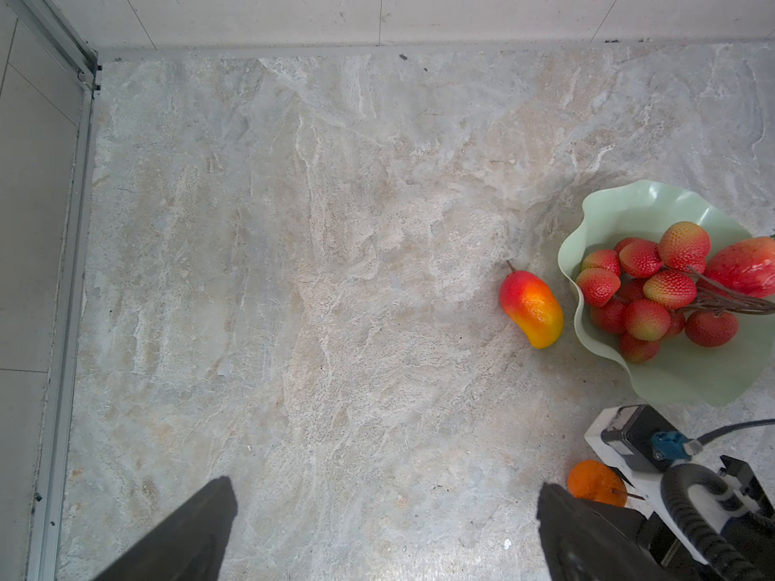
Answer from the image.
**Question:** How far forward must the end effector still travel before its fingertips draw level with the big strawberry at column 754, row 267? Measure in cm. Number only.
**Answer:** 24.5

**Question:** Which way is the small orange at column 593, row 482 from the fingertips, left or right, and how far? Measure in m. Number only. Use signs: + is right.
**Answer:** 0.197

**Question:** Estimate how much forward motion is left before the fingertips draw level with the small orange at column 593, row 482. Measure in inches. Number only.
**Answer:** 5.7

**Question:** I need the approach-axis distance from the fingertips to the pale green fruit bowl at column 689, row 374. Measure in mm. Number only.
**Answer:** 221

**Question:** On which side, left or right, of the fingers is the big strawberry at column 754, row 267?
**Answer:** right

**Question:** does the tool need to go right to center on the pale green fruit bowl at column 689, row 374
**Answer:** yep

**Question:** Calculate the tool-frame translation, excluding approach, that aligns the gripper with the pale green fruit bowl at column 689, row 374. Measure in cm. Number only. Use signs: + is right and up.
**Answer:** 32.8, -14.7

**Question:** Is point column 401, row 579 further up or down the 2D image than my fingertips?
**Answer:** down

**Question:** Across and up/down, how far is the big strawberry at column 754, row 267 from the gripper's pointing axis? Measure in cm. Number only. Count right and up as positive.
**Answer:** 37.0, -3.8

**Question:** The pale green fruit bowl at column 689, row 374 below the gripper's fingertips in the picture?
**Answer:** nope

